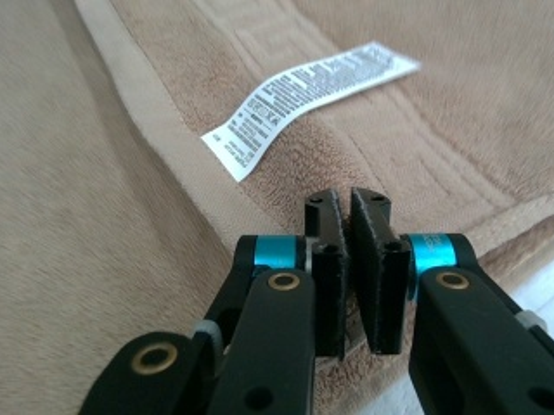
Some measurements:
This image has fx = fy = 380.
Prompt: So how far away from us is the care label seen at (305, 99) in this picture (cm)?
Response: 15.4 centimetres.

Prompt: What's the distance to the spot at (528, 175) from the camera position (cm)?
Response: 12.9 centimetres.

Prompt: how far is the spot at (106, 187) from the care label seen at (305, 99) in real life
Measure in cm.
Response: 8.7 centimetres.

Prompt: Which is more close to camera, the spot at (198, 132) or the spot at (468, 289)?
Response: The spot at (468, 289).

